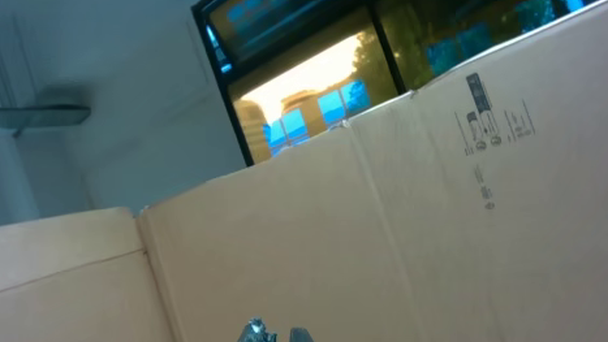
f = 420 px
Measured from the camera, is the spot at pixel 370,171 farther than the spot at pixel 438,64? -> no
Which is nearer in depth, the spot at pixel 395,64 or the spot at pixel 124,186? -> The spot at pixel 395,64 is nearer the lens.
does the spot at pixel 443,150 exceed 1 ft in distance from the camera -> yes
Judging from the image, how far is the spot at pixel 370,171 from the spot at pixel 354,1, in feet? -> 7.9 ft
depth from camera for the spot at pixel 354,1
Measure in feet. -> It's roughly 9.7 ft from the lens.
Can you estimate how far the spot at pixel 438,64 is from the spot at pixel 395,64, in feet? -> My estimate is 0.9 ft.
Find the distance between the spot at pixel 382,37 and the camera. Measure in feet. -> That's 9.5 ft.
